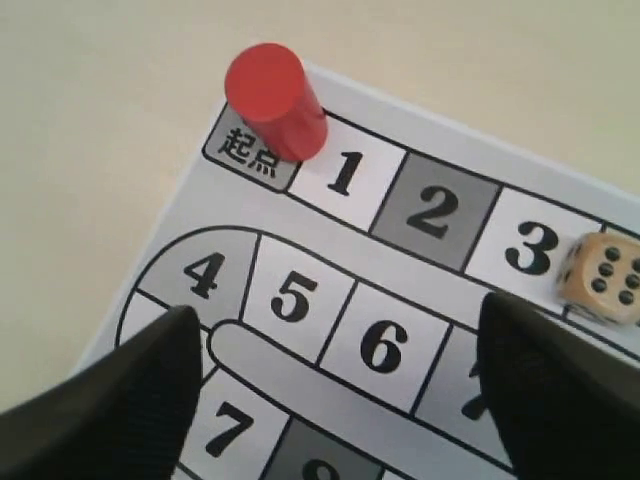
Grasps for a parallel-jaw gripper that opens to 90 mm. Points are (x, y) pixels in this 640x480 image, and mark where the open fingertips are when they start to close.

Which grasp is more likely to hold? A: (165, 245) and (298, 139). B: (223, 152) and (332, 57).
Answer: B

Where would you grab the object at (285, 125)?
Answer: [[233, 144], [333, 76]]

